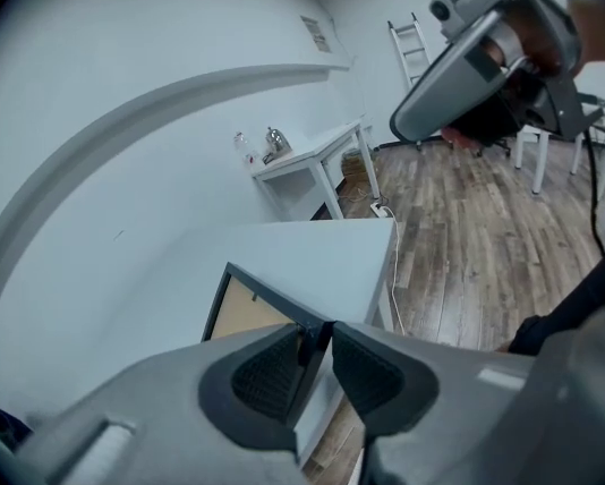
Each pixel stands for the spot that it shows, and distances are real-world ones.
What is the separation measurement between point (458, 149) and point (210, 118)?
9.122 ft

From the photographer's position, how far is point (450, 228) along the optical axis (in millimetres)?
905

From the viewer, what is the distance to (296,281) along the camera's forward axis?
0.703 feet

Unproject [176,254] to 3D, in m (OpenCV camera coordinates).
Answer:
(-0.510, 0.047, 0.613)

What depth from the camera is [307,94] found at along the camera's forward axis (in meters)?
1.459

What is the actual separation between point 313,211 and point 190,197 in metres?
1.092

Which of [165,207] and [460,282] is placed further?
[165,207]

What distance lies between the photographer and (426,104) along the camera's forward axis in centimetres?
7.2

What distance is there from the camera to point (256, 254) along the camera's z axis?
30.9cm

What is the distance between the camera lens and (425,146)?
2.049 m

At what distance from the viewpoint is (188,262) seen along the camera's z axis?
1.515 feet

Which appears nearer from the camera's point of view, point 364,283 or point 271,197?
point 364,283

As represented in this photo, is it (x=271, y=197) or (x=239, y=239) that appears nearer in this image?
(x=239, y=239)

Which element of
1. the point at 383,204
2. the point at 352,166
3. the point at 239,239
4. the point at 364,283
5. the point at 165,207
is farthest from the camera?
the point at 352,166

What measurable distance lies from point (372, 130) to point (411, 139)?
10.687 feet

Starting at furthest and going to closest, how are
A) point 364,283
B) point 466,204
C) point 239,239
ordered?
point 466,204 → point 239,239 → point 364,283

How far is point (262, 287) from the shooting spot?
134 mm

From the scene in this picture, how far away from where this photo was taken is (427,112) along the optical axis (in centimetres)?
7.6

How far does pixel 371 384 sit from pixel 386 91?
10.958 ft

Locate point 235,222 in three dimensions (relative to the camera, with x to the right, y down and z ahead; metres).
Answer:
(-0.442, -0.130, 1.087)

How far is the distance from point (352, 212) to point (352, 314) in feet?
5.068

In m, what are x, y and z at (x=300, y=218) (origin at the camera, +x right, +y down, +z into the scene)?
(-0.017, -0.222, 1.544)

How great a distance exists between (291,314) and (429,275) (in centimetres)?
97.1
